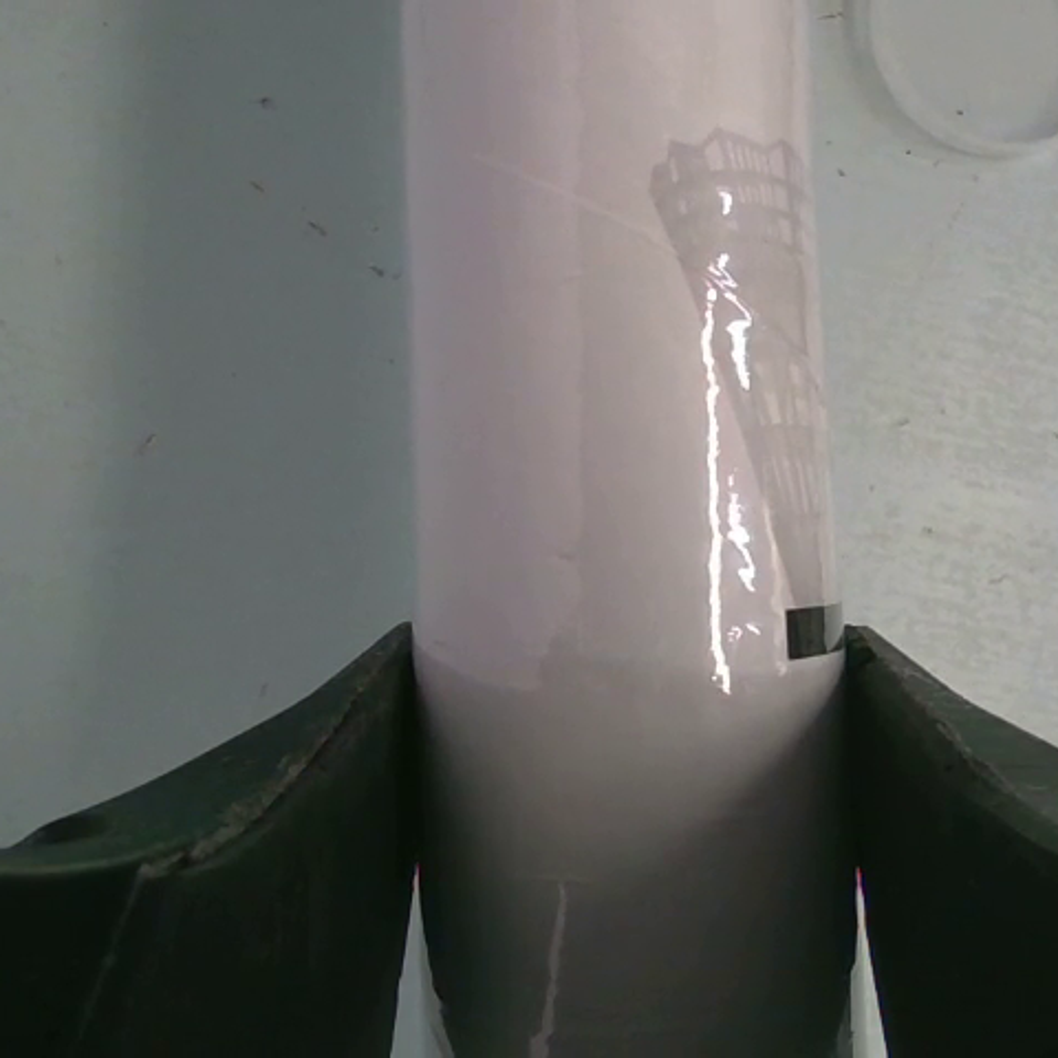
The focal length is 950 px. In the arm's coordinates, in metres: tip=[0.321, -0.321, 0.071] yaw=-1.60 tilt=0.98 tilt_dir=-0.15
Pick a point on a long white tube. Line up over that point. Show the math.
Long white tube: at (635, 876)
Going straight down, the gripper lands at: (640, 645)
Error right in the image ≈ -0.007 m
Error up in the image ≈ -0.025 m
Image right, in the arm's axes = (cos(yaw), sin(yaw)) = (cos(-1.60), sin(-1.60)) = (-0.029, -1.000)
Image up, in the arm's axes = (-sin(yaw), cos(yaw)) = (1.000, -0.029)
Move = error right * image right + error up * image up = -0.007 * (-0.029, -1.000) + (-0.025) * (1.000, -0.029) = (-0.025, 0.008) m
New position = tip + move = (0.321, -0.321) + (-0.025, 0.008) = (0.296, -0.313) m
Distance to move = sqrt((-0.025)^2 + 0.008^2) = 0.026 m
Lined up to begin with (within 0.02 m)? 0.026 >= 0.02, so no
